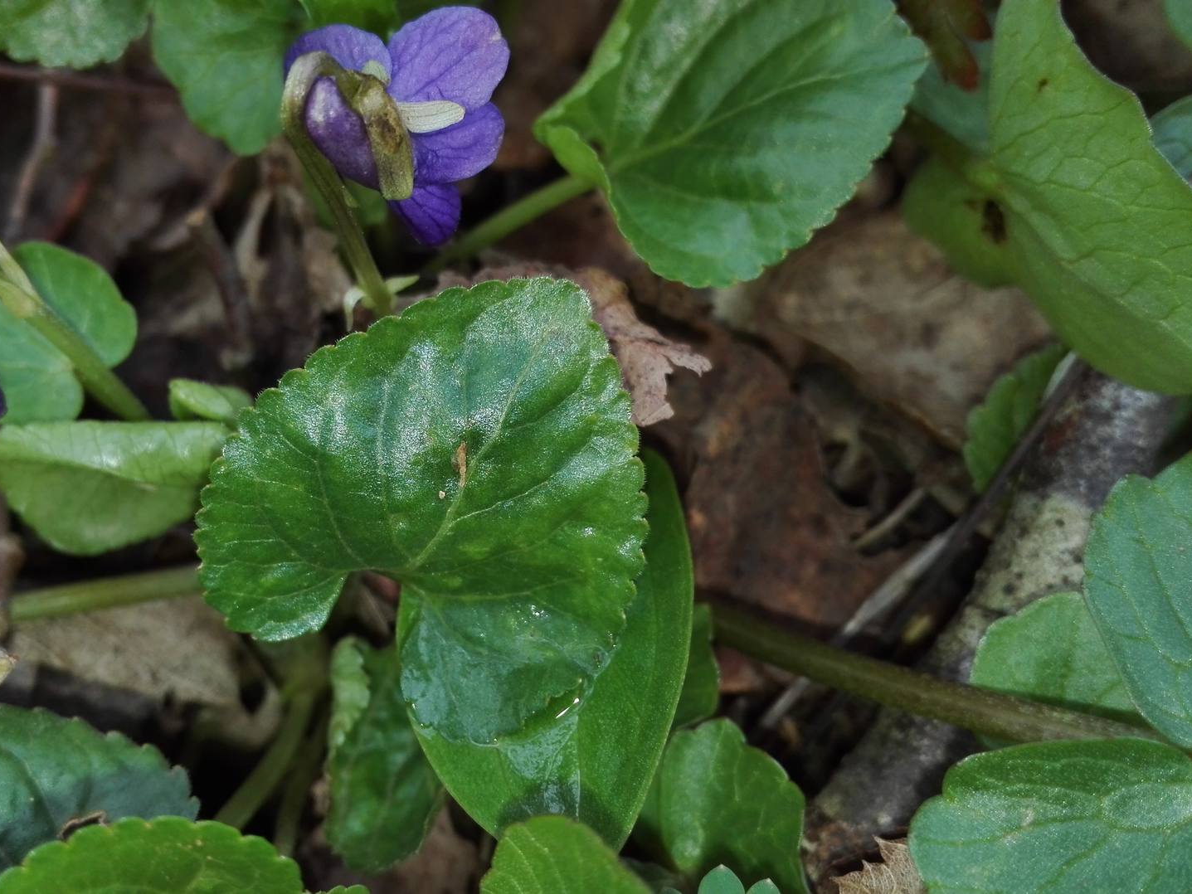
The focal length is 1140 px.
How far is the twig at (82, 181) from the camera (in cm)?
20.6
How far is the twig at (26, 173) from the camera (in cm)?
20.6
